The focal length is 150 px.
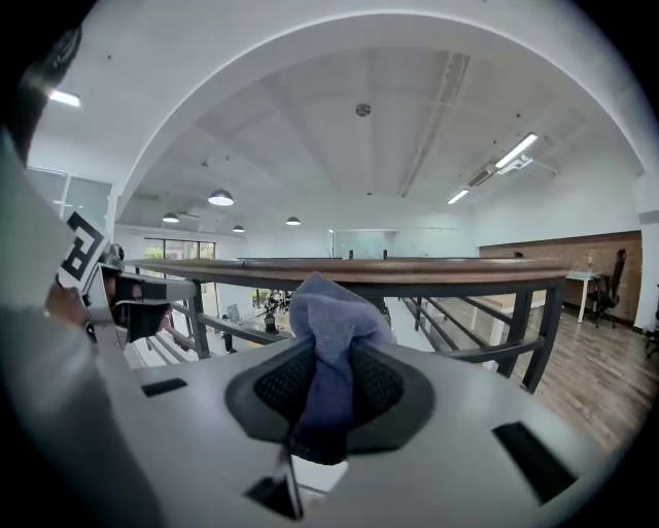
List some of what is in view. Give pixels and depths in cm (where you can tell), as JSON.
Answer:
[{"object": "blue cloth", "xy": [327, 320]}, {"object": "handrail", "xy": [412, 272], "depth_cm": 30.7}]

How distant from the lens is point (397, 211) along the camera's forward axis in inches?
237.23

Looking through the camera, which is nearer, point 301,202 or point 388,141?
point 388,141

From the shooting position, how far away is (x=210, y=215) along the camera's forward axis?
207.00 inches

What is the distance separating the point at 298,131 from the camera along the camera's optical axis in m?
2.772

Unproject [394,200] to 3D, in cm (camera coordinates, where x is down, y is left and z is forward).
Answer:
(-252.6, -272.3, 596.2)

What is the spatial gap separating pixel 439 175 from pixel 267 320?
8726mm

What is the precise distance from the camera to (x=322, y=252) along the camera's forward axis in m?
7.310

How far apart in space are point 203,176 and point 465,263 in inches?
243.71

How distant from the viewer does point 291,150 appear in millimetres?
3395

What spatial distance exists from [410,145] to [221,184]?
19.379 feet

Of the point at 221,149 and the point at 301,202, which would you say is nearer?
the point at 221,149

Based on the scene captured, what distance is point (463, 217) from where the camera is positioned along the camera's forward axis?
509.2 cm

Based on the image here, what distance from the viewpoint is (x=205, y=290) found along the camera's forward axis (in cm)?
671.1

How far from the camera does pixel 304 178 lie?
493.7 cm

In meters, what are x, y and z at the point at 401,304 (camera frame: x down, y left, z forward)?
(0.936, -1.551, 3.136)

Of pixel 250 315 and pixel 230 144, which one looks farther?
pixel 250 315

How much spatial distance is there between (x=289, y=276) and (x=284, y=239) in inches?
307.12
